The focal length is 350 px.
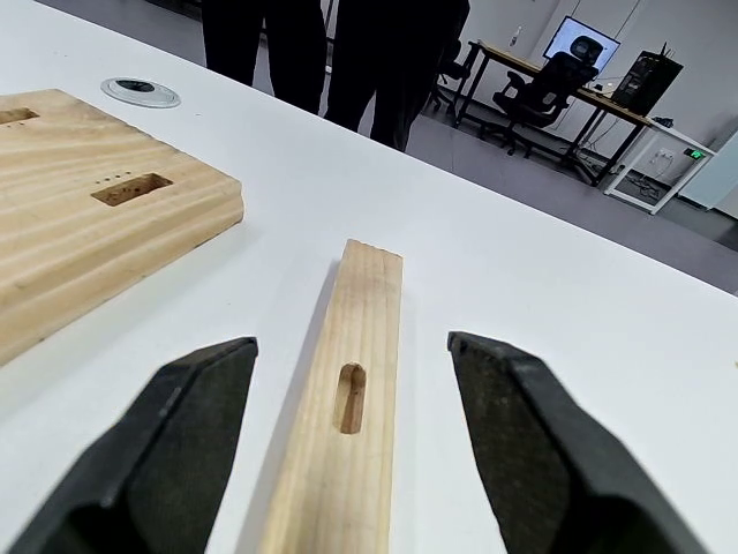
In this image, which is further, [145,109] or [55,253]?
[145,109]

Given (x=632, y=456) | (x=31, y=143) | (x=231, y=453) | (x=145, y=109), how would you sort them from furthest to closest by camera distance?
1. (x=145, y=109)
2. (x=31, y=143)
3. (x=231, y=453)
4. (x=632, y=456)

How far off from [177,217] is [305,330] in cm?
8.2

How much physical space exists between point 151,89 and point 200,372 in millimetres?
348

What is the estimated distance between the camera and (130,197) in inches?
6.75

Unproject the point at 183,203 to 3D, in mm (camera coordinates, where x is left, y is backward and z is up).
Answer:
(91, -174, 48)

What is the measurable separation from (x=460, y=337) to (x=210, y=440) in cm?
6.4

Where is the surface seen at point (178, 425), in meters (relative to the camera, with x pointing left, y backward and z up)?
(0.033, -0.061, -0.022)

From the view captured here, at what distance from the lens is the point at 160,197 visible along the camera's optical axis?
0.559ft

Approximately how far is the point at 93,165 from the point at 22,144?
0.034 metres

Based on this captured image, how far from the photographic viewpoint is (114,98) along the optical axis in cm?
28.2

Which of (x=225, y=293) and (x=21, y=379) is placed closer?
(x=21, y=379)

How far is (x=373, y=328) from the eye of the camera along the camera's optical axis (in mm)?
160

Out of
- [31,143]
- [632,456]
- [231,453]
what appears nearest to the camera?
[632,456]

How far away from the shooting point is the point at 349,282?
179 mm

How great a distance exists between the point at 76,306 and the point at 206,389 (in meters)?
0.108

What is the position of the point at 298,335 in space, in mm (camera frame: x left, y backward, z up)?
(34, -171, -17)

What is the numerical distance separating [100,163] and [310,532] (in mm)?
192

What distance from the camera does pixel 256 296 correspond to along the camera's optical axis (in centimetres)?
18.0

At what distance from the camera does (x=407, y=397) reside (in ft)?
0.533

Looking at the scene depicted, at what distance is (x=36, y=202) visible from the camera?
0.141 m

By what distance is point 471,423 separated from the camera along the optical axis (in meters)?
0.085

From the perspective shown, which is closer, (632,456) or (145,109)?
(632,456)
